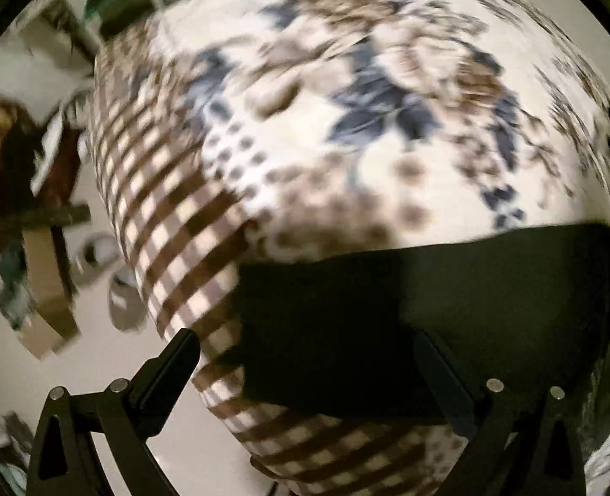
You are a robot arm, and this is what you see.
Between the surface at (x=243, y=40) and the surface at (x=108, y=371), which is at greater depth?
The surface at (x=108, y=371) is deeper.
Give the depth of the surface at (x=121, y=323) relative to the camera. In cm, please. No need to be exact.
Roughly 62cm from the viewpoint.
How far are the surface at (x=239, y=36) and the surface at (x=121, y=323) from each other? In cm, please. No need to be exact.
I'd say 79cm.
